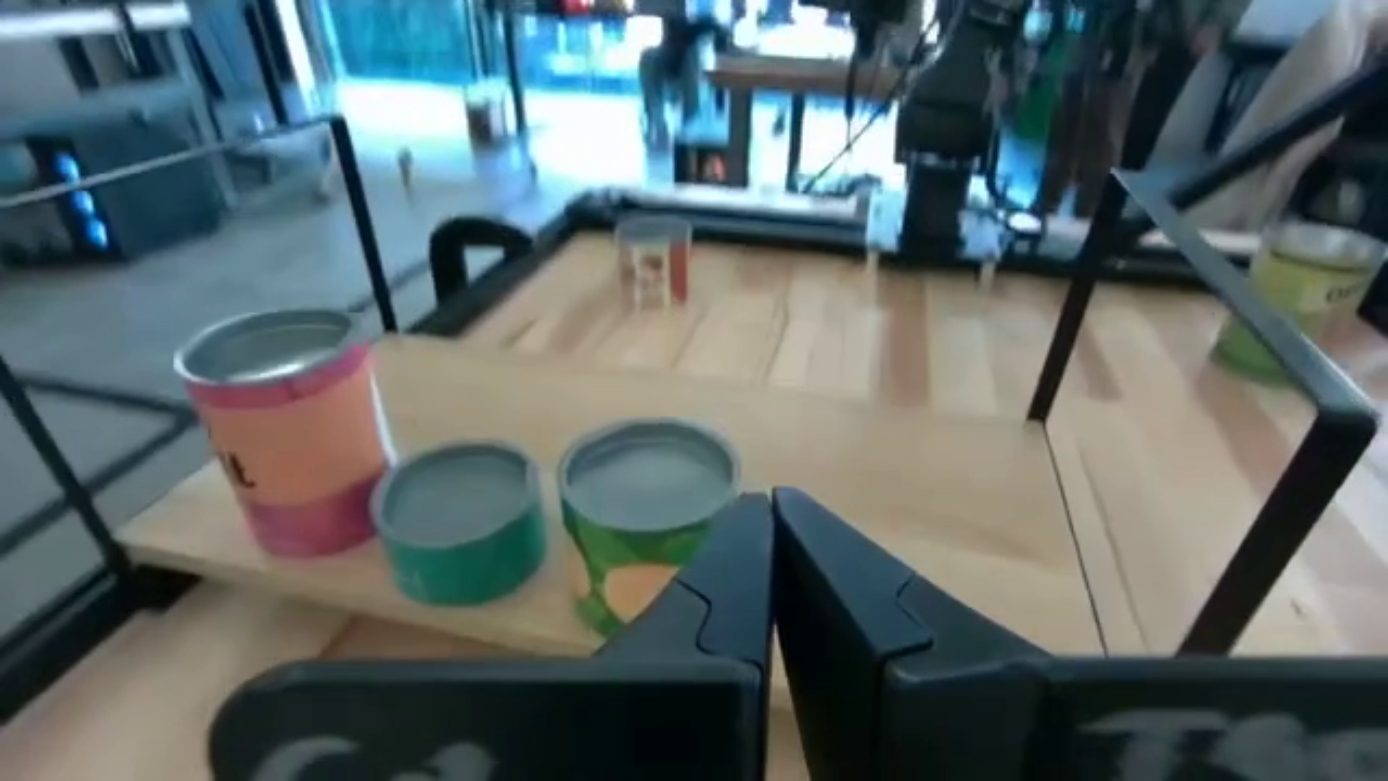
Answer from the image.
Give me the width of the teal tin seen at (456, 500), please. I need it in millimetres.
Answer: 58 mm
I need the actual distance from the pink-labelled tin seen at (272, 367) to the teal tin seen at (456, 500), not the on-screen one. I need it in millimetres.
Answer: 87 mm
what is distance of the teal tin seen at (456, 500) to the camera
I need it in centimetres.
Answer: 28 cm
